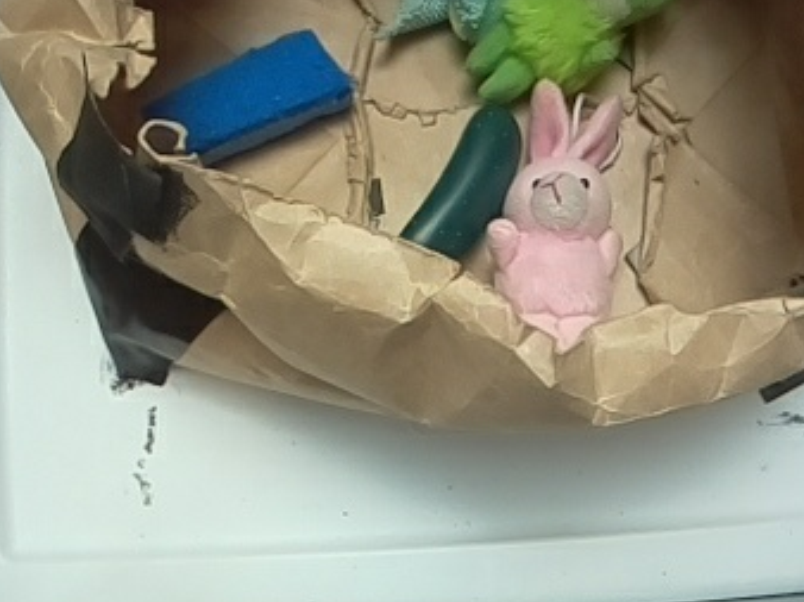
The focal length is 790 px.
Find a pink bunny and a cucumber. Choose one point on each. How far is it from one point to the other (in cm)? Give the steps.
Pink bunny: at (557, 222), depth ≈ 25.9 cm
Cucumber: at (465, 182), depth ≈ 27.4 cm
Difference across the image ≈ 3.4 cm
Depth difference = 27.4 − 25.9 = 1.5 cm
Distance = √(difference across the image² + depth difference²) = √(3.4² + 1.5²) = 3.7 cm
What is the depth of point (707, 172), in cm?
29.2
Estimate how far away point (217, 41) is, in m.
0.298
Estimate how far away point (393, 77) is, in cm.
29.8
